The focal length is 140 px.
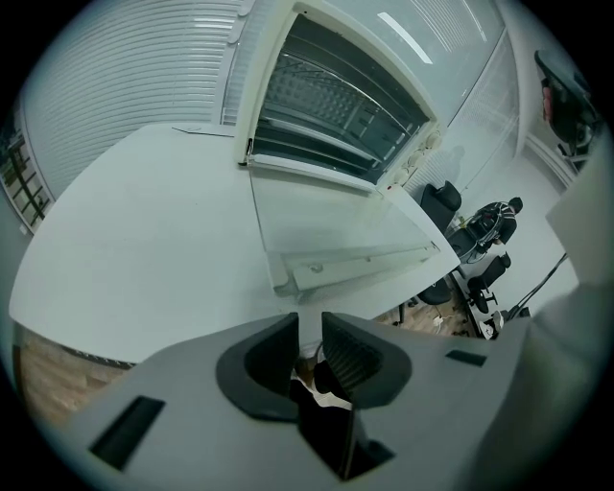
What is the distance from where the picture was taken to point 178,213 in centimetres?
14.4

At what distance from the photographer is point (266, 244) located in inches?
6.60

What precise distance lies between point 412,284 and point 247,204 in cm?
31.0

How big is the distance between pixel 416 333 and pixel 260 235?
0.564 ft

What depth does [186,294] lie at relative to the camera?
10.5 centimetres

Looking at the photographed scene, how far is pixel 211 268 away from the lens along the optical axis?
0.422 feet

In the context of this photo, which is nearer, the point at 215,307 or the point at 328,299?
the point at 215,307

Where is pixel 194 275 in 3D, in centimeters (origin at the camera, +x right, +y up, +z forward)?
(-10.8, -3.1, 11.7)

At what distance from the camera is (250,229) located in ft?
0.56

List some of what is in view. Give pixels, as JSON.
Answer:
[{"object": "handle bar", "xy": [360, 264]}, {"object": "wire rack", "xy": [336, 106]}]

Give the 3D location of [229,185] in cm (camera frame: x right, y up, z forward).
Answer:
(-12.0, 9.2, 20.1)

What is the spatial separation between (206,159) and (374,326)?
345mm

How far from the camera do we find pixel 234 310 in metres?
0.12

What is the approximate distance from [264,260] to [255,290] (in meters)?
0.04

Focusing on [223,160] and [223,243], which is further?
[223,160]

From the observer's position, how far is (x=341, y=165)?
33.2cm

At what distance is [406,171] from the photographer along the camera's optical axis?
0.30 meters

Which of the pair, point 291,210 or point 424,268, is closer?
point 291,210
